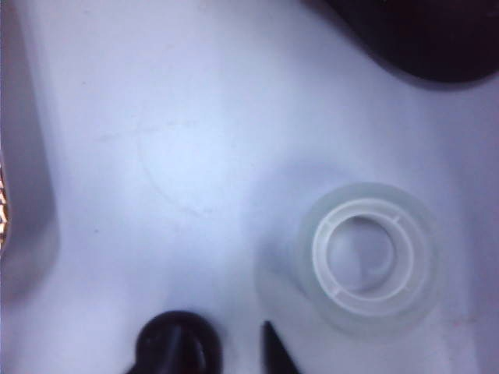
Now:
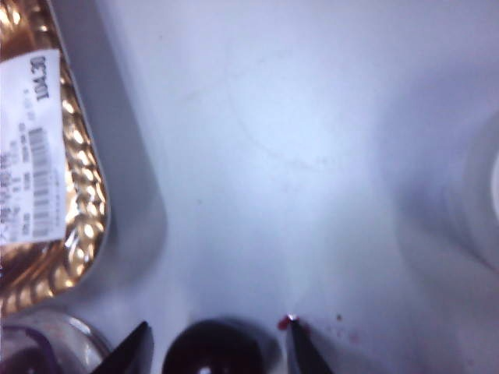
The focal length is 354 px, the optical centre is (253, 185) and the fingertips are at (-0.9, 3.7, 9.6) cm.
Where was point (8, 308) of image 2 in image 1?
out of view
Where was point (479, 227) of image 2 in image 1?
[303, 272]
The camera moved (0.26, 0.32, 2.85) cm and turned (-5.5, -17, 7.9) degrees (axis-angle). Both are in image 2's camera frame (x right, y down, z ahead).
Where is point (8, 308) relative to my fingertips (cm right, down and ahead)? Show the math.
Same point in image 1: out of view, so can't triangulate
Estimated depth ≈ 11.3 cm
Right of the camera = (x − centre x) × depth ÷ focal length = (8 − 253) × 11.3 ÷ 354 = -7.8 cm
Down from the camera = (y − centre y) × depth ÷ focal length = (308 − 185) × 11.3 ÷ 354 = 3.9 cm
Offset = (right, down, depth) − fingertips = (-7.8, 3.9, 11.3) − (-0.9, 3.7, 9.6) = (-6.9, 0.2, 1.7) cm
Between the fingers? no
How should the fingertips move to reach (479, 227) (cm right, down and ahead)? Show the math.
Same point in image 1: (303, 272)
Lens distortion: small
With the camera's turn undone = (303, 272) rotated by (5.5, 17, -7.9) degrees = (427, 227)
Shift in x = 427 − 479 = -52 px
Pixels from centre = 427 − 253 = 174 px
Depth = (focal length × move right − pixels from centre × move ahead) ÷ shift = (354 × 0.26 − 174 × 2.85) ÷ (-52) = (92.04 − 495.9) ÷ (-52) = -403.86 ÷ (-52) = 7.8 cm
Right of the camera = (x − centre x) × depth ÷ focal length = (479 − 253) × 7.8 ÷ 354 = 5.0 cm
Down from the camera = (y − centre y) × depth ÷ focal length = (227 − 185) × 7.8 ÷ 354 = 0.9 cm
Offset = (right, down, depth) − fingertips = (5.0, 0.9, 7.8) − (-0.9, 3.7, 9.6) = (5.9, -2.8, -1.8) cm
Between the fingers? no
